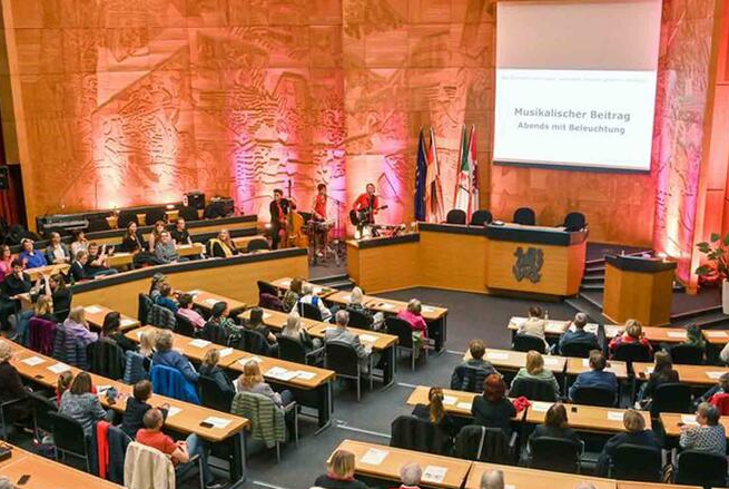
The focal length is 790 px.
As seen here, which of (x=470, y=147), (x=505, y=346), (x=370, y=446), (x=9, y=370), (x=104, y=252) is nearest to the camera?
(x=370, y=446)

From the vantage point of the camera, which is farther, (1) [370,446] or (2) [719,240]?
(2) [719,240]

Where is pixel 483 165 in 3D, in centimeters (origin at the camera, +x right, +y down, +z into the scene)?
(256, -169, 1709)

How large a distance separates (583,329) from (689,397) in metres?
2.04

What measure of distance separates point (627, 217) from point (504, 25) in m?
4.61

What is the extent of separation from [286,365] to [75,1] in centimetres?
1086

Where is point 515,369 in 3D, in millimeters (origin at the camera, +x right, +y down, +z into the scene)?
(1720, 1417, 8982)

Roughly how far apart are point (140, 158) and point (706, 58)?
11.5 metres

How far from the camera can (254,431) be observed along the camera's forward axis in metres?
8.06

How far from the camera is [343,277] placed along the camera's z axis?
15086mm

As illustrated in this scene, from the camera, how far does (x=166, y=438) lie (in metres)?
6.90

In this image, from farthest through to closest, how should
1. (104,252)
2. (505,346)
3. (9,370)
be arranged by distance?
(104,252) → (505,346) → (9,370)

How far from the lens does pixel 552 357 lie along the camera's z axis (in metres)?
9.30

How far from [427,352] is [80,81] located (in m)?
9.87

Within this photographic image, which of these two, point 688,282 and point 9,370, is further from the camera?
point 688,282

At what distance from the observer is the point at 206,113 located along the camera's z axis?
1804 centimetres

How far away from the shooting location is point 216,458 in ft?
27.6

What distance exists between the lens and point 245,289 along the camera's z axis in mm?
13893

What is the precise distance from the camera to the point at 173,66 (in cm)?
1757

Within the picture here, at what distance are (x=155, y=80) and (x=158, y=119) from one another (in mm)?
836

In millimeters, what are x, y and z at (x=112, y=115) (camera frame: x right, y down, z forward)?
(-5379, -2757, 17126)

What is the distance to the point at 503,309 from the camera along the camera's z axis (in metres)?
13.8

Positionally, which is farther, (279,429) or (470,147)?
(470,147)
